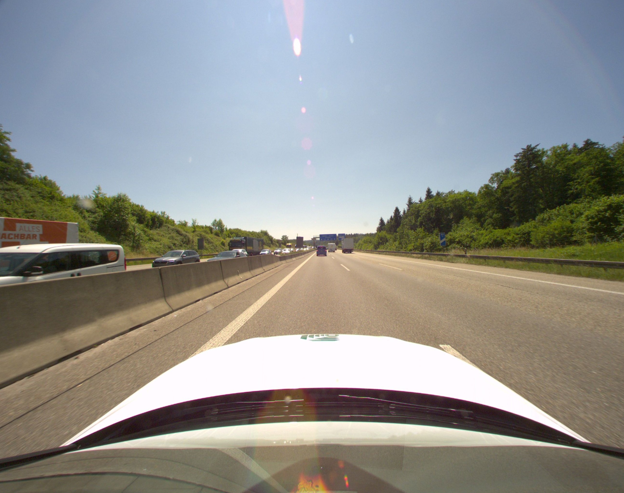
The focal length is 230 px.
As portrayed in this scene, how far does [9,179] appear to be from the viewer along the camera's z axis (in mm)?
26332

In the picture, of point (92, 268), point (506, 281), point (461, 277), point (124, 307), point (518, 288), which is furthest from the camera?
point (461, 277)

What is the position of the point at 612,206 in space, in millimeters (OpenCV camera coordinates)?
(27149, -3610, 20667)

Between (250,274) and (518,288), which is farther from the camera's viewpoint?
(250,274)

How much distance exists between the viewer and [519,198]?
56.6 m

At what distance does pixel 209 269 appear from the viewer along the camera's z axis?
8.38 m

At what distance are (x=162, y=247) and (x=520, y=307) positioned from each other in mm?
43095

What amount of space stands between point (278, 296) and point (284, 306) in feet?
3.99

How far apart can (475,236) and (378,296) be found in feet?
140

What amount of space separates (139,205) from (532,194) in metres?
82.6

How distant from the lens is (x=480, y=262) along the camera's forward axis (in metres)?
18.2

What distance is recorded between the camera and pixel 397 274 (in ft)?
42.4

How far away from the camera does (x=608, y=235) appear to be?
20784 millimetres

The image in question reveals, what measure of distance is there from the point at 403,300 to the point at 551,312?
3172 mm

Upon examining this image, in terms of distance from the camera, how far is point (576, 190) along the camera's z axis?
51.8 meters

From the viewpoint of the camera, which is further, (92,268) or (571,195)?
(571,195)

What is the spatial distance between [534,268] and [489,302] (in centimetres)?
1094

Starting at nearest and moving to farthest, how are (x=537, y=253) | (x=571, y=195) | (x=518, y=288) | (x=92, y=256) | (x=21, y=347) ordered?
(x=21, y=347) < (x=518, y=288) < (x=92, y=256) < (x=537, y=253) < (x=571, y=195)

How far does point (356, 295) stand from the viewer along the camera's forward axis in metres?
7.46

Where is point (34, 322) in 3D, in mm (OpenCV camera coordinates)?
(-3779, 1018, 3285)

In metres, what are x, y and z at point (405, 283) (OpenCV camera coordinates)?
(3.91, 1.52, 9.71)

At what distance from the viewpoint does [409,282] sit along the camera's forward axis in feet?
33.3

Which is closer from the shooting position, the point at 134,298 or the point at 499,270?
the point at 134,298
